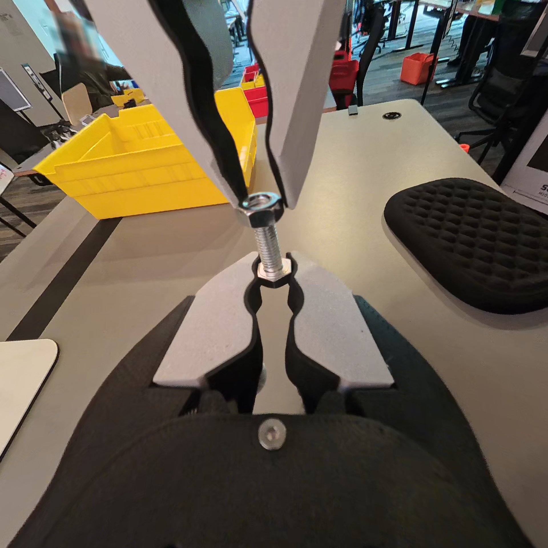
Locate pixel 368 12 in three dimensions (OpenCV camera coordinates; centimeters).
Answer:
(178.1, -491.4, 432.8)

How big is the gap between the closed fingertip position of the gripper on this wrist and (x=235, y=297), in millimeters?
57

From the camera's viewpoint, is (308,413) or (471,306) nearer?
(308,413)

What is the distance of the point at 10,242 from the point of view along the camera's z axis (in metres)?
2.613

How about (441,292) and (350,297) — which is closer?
(350,297)

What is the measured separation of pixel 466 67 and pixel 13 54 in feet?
25.477

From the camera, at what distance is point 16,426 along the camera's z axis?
211 mm

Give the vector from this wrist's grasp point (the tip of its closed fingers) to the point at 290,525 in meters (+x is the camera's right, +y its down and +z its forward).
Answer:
(0.002, 0.052, -0.105)

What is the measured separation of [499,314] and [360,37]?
7.200 metres

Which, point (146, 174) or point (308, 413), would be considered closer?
point (308, 413)

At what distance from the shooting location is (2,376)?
24.4cm

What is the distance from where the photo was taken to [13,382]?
9.37 inches

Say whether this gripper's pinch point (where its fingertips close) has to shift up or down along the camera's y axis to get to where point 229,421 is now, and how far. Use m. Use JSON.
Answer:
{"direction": "down", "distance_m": 0.043}

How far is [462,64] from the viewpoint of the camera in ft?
9.841

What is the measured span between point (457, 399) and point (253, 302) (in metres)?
0.180

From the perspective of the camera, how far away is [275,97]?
0.062 metres

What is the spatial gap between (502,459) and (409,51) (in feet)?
21.539

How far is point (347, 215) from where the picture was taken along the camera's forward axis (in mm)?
314

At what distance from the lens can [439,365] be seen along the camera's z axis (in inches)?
7.35

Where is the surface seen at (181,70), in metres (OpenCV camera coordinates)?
(-0.025, -0.056, 0.063)

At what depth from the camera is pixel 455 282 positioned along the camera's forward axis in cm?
21.6

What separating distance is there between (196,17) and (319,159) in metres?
0.376

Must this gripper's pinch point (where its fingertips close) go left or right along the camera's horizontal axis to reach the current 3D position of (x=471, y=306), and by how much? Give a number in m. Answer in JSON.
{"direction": "right", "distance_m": 0.182}

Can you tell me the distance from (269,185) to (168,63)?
1.113ft

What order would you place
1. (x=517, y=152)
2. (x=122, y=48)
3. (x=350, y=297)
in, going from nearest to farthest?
(x=122, y=48)
(x=350, y=297)
(x=517, y=152)

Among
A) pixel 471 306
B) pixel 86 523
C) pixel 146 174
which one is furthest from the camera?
pixel 146 174

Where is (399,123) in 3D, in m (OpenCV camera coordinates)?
(0.242, -0.290, 0.442)
